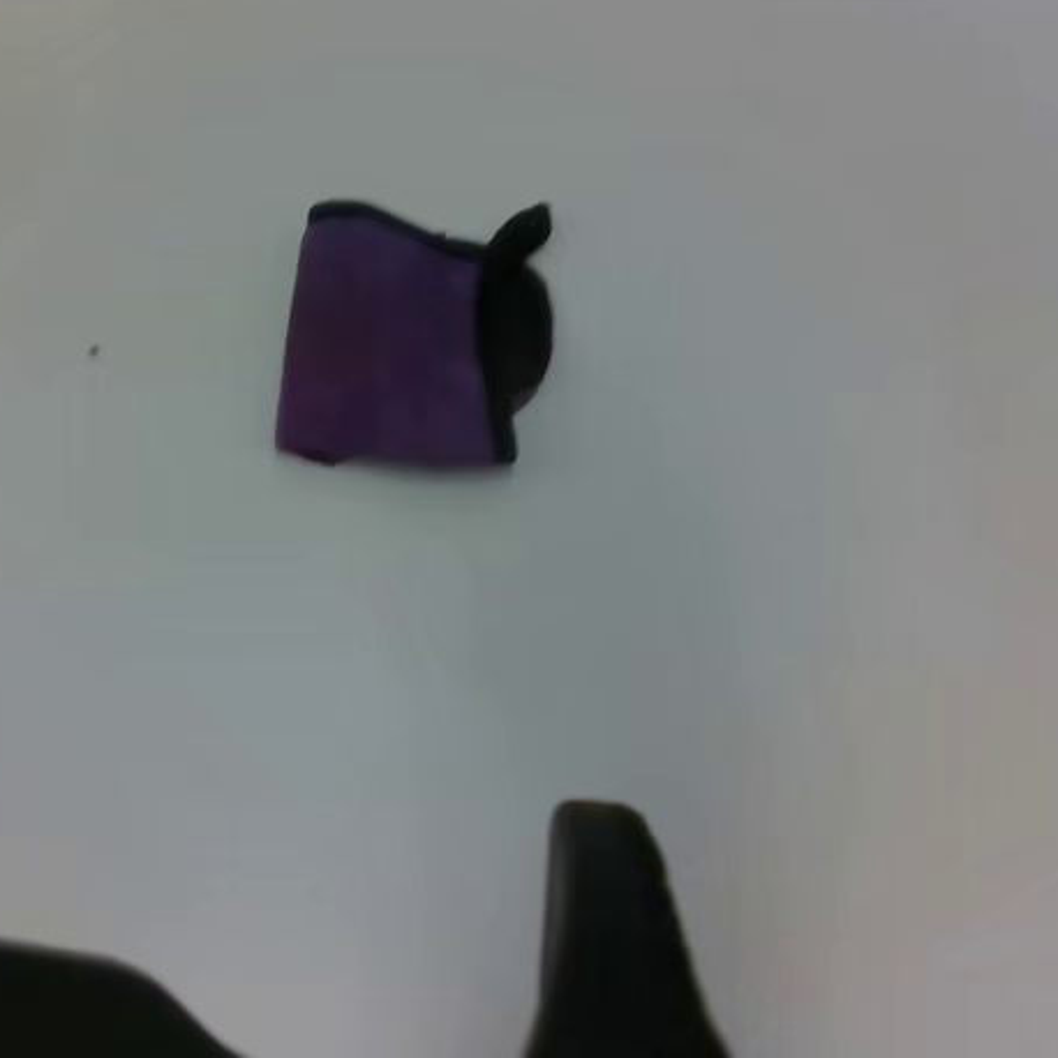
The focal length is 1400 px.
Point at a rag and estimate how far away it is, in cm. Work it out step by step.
Pixel: (391, 368)
Edges: (288, 334), (554, 338)
Apparent size = √((554 - 288)² + (338 - 334)²) = 266 px
Real size ≈ 11.4 cm
Distance from the camera = focal length · real size / apparent size = 1400 · 11.4 / 266 = 60.0 cm
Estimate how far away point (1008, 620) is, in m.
0.53
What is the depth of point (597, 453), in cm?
56.7
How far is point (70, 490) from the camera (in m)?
0.56
